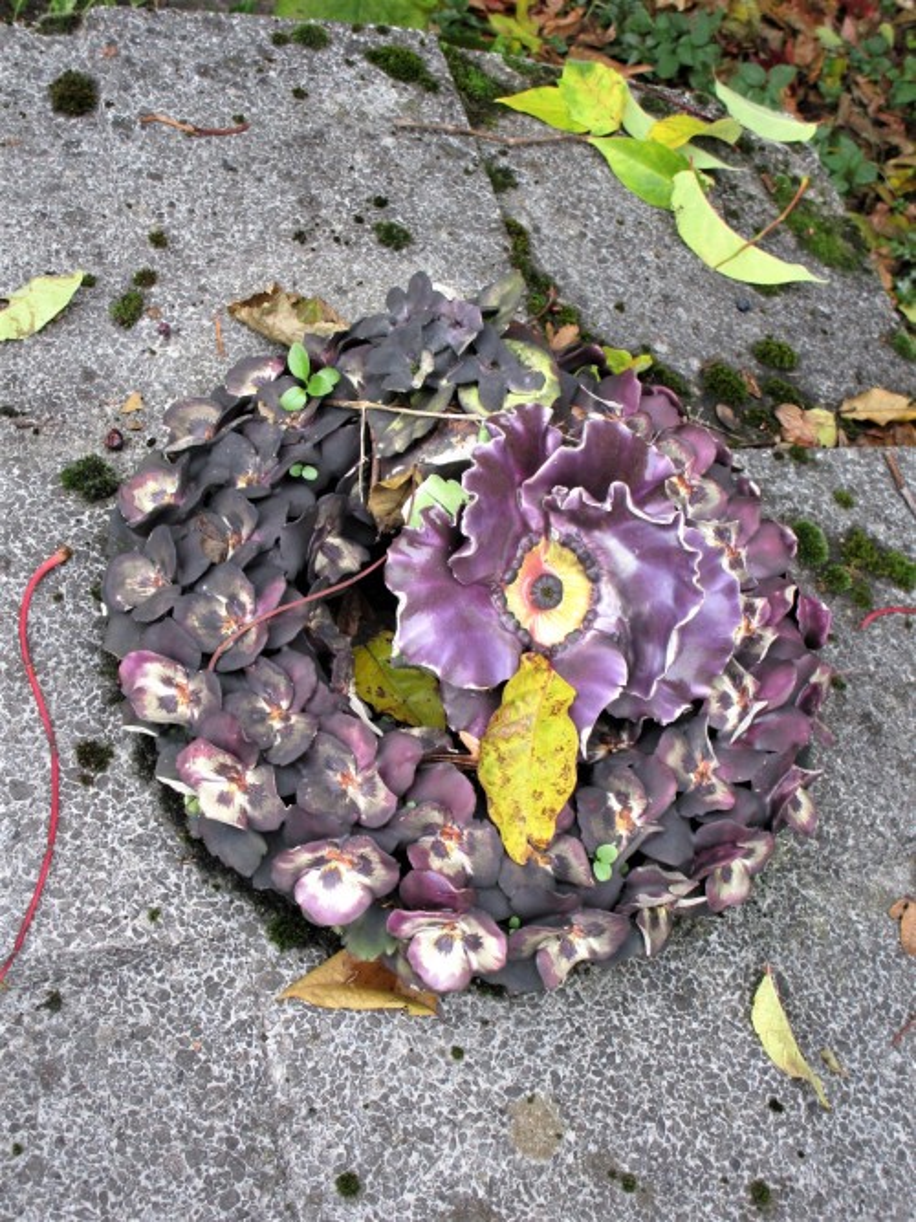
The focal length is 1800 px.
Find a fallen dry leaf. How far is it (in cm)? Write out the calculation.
Location: (359, 988)
Edge pixels: (292, 984), (438, 999)
Size in pixels = sqrt((438 - 292)^2 + (999 - 984)^2) = 147 px
Actual size ≈ 5.8 cm
Distance from the camera = focal length * actual size / size in pixels = 1800 * 5.8 / 147 = 71.0 cm
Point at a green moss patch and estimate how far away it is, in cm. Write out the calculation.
Location: (403, 66)
Edge pixels: (369, 50), (438, 85)
Size in pixels = sqrt((438 - 369)^2 + (85 - 50)^2) = 77 px
Actual size ≈ 4.1 cm
Distance from the camera = focal length * actual size / size in pixels = 1800 * 4.1 / 77 = 95.8 cm
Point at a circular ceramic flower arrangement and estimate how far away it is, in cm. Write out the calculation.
Location: (466, 642)
Edge pixels: (169, 433), (768, 856)
Size in pixels = sqrt((768 - 169)^2 + (856 - 433)^2) = 733 px
Actual size ≈ 28.2 cm
Distance from the camera = focal length * actual size / size in pixels = 1800 * 28.2 / 733 = 69.2 cm
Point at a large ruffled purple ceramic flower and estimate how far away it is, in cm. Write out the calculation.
Location: (570, 574)
Edge pixels: (405, 530), (739, 618)
Size in pixels = sqrt((739 - 405)^2 + (618 - 530)^2) = 345 px
Actual size ≈ 12.9 cm
Distance from the camera = focal length * actual size / size in pixels = 1800 * 12.9 / 345 = 67.3 cm
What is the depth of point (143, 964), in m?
0.693
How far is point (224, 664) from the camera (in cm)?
69.0
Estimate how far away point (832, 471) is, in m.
0.899
